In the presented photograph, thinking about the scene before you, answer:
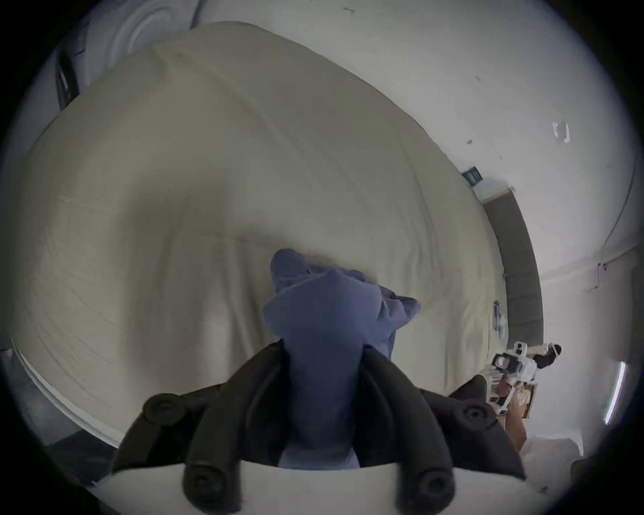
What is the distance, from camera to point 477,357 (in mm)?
473

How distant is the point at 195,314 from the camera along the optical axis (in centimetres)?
13.7

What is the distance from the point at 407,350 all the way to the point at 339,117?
461 millimetres

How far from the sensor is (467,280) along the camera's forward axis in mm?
483

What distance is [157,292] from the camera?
4.80 inches

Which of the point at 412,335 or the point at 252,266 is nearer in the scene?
the point at 252,266

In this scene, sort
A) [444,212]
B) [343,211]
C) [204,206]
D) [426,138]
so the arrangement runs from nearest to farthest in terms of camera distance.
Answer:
1. [204,206]
2. [343,211]
3. [444,212]
4. [426,138]

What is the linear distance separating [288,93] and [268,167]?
214 mm

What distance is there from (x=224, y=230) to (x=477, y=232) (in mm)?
1038

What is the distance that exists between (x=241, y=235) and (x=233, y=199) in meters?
0.041

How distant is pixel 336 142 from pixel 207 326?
1.073ft

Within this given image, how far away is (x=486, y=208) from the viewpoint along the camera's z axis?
1113 mm

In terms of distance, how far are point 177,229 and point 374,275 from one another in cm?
24.4

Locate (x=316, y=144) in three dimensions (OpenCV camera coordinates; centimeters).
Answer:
(-1.0, -17.8, 26.4)

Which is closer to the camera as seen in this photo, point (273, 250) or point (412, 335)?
point (273, 250)

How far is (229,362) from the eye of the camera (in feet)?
0.465

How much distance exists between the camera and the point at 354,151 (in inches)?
12.30

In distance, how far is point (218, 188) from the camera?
17.4cm

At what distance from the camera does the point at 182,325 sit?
5.01 inches

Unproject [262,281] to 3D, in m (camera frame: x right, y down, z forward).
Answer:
(-0.059, 0.023, 0.180)

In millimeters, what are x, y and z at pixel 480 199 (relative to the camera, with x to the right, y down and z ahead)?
(1306, -485, 1176)

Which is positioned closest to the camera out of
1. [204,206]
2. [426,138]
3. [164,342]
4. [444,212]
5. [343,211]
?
[164,342]

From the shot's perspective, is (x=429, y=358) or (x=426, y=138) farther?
(x=426, y=138)
